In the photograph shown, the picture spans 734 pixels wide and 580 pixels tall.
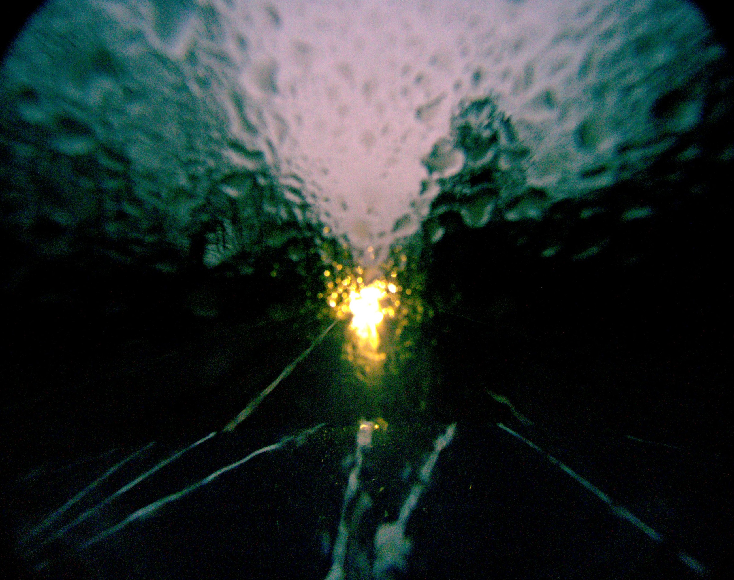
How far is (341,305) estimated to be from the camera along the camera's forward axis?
87.6 feet

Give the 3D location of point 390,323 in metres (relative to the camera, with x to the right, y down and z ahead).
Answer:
(1.03, 1.40, 11.82)

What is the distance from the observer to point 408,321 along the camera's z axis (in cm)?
1238

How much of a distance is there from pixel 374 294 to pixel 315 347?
27581 mm

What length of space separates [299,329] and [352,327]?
2349 mm

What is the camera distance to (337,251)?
252 ft

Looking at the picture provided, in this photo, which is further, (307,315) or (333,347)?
(307,315)

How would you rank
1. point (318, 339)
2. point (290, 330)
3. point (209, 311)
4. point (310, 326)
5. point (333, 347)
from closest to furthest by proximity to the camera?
1. point (333, 347)
2. point (318, 339)
3. point (290, 330)
4. point (310, 326)
5. point (209, 311)

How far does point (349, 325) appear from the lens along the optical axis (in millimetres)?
11978

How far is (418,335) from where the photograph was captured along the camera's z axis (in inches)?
353

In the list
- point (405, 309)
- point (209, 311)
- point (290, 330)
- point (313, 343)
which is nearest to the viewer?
point (313, 343)

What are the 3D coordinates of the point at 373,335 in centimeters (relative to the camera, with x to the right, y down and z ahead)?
(18, 151, 921)

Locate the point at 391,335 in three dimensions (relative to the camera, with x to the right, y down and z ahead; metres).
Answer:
(0.82, 1.47, 8.98)

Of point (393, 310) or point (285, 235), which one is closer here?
point (393, 310)

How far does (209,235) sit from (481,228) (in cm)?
3136

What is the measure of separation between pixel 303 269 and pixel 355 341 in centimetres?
3163

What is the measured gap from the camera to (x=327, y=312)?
18821 mm

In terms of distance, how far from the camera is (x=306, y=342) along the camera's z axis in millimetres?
8495

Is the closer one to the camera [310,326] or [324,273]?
[310,326]

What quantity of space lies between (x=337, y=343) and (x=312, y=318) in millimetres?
7684

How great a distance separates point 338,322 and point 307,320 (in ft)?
7.08

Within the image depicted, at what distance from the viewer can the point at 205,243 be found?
47.1 feet

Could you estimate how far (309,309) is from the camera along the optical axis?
21818 millimetres
